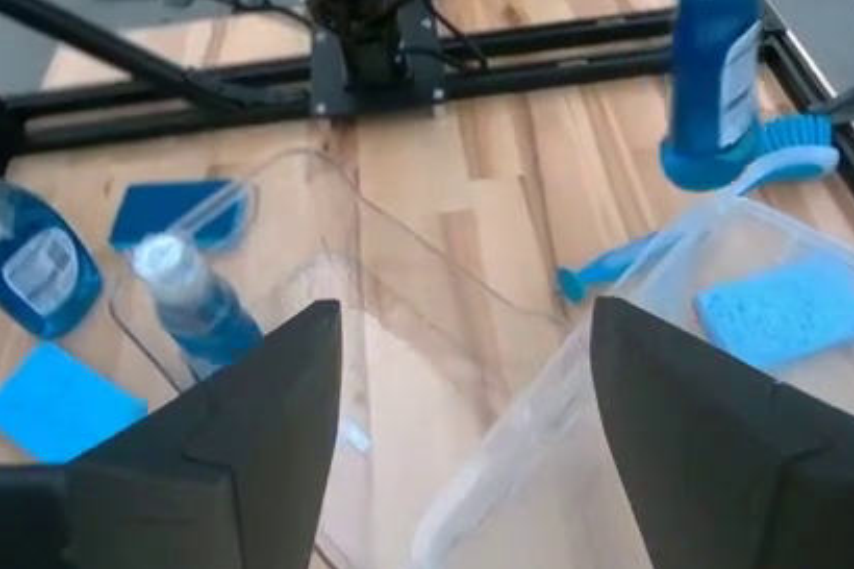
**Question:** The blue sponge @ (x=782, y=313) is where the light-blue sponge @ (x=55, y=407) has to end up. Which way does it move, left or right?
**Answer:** right

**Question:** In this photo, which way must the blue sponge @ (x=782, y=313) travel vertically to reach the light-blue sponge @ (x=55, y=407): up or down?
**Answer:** down

